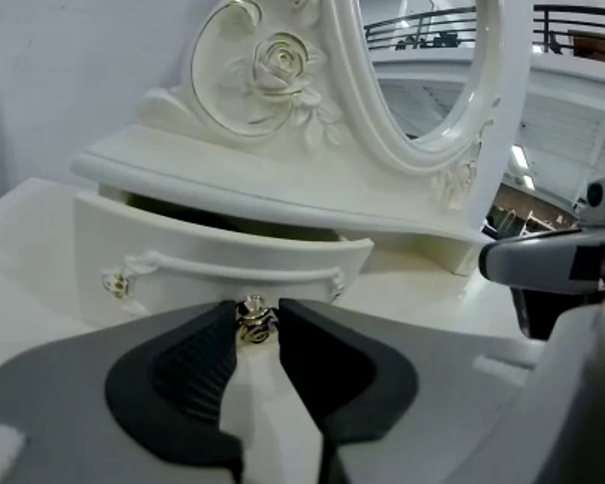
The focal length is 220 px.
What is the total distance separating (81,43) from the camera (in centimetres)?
9.7

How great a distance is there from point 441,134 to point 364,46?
11.76 inches

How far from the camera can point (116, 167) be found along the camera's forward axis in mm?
71

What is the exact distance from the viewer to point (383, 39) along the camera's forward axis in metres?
3.533

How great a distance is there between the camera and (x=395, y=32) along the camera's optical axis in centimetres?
327.3

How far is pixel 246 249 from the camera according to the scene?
4.05 inches

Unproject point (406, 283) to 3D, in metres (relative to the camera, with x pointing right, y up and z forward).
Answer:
(0.147, -0.062, 0.322)

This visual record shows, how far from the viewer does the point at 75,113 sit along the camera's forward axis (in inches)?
5.20

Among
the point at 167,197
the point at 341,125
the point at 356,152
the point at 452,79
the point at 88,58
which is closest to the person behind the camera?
the point at 167,197

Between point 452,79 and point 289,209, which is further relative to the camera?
point 452,79

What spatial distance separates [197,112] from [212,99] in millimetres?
20

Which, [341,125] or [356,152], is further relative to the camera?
[356,152]

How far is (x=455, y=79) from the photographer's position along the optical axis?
8.137 feet

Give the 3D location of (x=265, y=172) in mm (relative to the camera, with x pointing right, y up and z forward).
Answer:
(-28, 55, 170)

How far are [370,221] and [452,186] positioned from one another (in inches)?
16.88

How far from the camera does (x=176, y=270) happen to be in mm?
94

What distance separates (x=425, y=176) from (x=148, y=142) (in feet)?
1.440

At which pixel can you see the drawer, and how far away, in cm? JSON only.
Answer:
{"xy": [221, 249], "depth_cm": 9.8}
